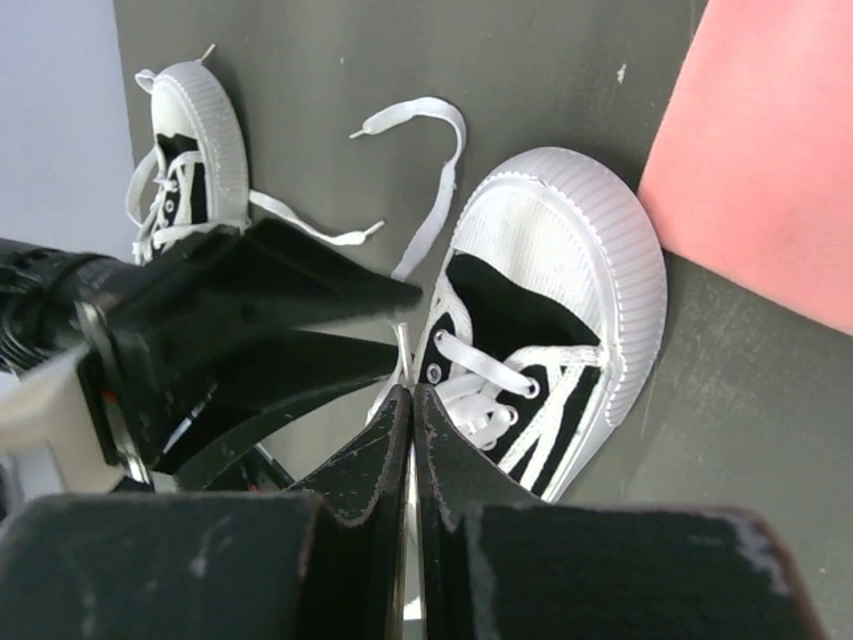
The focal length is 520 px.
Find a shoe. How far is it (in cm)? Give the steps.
Position in the image: (537, 352)
Endpoints: (442, 266), (650, 370)
Size in the image = sqrt((650 - 442)^2 + (370 - 266)^2) = 233 px
Actual size ≈ 9.6 cm
Distance from the camera = focal length * actual size / size in the image = 520 * 9.6 / 233 = 21.4 cm
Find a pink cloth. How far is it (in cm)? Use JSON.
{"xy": [748, 186], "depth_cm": 16.5}
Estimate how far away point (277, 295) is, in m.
0.198
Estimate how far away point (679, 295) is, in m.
0.203
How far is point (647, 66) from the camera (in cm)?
18.8
